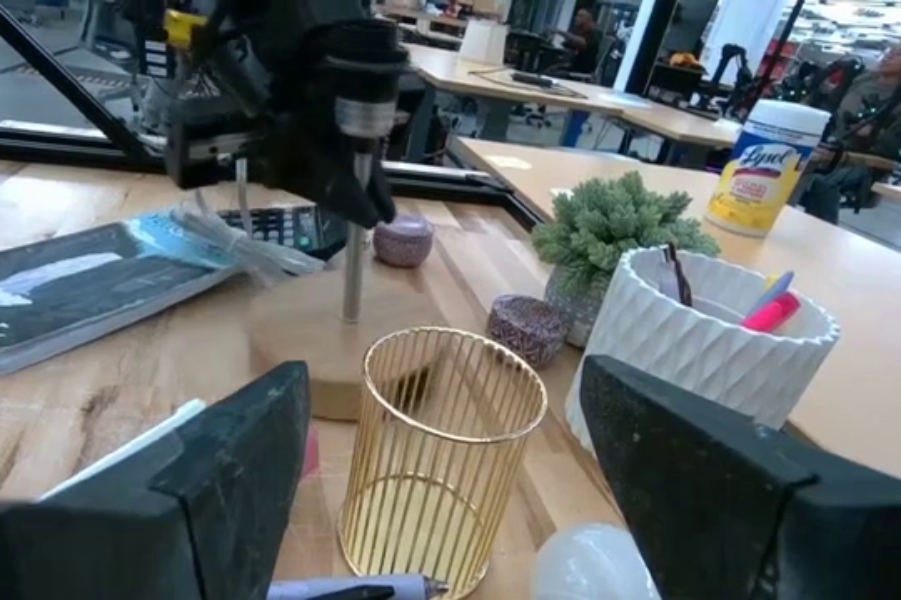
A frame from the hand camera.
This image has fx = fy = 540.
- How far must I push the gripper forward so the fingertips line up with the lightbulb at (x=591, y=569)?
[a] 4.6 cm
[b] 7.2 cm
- [b] 7.2 cm
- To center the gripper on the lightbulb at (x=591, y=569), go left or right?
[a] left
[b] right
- [b] right
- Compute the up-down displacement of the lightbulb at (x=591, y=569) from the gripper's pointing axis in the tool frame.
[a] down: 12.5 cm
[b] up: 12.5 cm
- [a] down: 12.5 cm
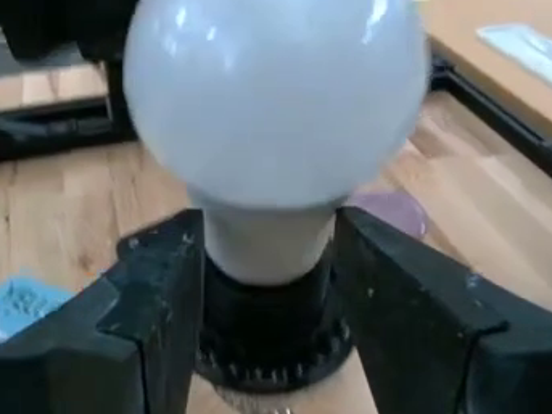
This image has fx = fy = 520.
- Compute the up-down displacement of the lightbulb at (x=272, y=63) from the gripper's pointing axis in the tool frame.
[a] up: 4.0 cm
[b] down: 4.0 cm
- [a] up: 4.0 cm
